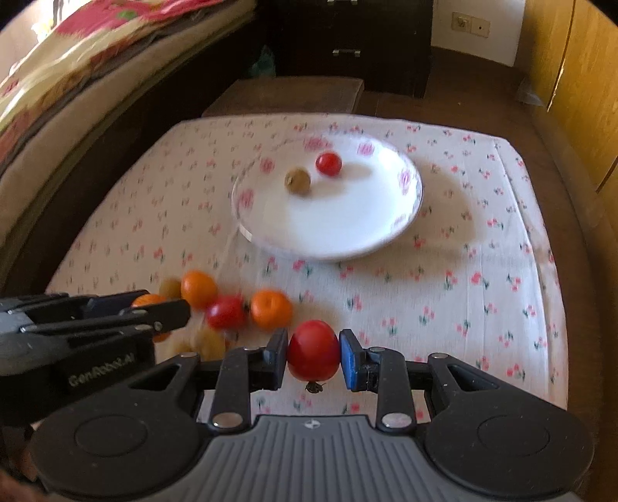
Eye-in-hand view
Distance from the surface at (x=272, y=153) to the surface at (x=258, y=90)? ~275 millimetres.
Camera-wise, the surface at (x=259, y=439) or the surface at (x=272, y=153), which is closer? The surface at (x=259, y=439).
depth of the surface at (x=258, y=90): ~475 millimetres.
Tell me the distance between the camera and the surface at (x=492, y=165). ~303 millimetres.
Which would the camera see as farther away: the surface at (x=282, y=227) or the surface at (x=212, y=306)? The surface at (x=282, y=227).
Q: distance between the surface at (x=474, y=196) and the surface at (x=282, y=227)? ~215 millimetres.
